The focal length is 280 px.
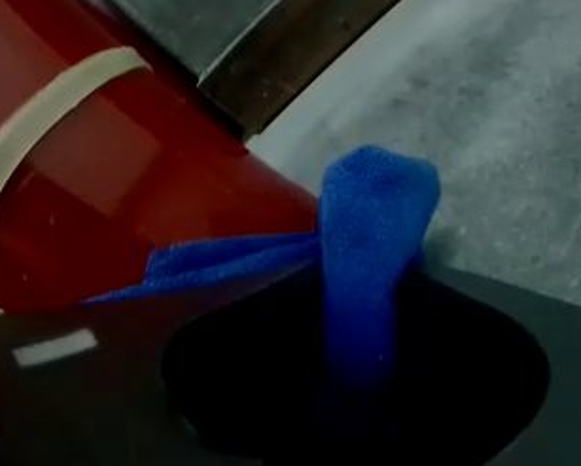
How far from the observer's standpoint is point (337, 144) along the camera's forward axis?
293 mm

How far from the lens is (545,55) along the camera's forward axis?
0.400ft

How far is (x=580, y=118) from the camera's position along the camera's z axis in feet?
0.323

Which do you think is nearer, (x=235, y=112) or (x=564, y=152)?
(x=564, y=152)

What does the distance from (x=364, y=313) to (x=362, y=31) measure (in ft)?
1.616

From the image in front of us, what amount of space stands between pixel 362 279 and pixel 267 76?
46.3cm

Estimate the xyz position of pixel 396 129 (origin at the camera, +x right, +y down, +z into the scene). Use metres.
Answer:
(0.091, -0.087, 0.226)

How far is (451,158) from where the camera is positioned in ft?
0.548

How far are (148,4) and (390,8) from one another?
435mm

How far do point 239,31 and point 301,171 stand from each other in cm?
29.8

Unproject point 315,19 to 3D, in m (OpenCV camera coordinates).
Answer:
(0.025, -0.349, 0.390)

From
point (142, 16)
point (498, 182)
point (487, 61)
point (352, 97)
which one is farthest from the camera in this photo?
point (142, 16)

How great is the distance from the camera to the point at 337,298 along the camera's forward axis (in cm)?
10.2

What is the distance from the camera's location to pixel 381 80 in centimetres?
28.4

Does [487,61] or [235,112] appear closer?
[487,61]

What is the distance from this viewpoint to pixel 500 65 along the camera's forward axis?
154 mm

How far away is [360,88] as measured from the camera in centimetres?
31.6
